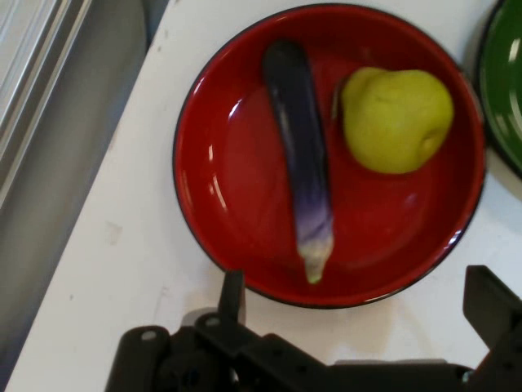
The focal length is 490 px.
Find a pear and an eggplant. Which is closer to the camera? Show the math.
Pear: pixel (396, 118), depth: about 33.9 cm
Eggplant: pixel (300, 154), depth: about 38.5 cm
Comparison: 33.9 < 38.5
Closer: pear
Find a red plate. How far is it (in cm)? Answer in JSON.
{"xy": [236, 187], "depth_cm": 43.0}
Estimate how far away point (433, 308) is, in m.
0.38
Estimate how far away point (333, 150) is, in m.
0.42
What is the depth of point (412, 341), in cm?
38.4
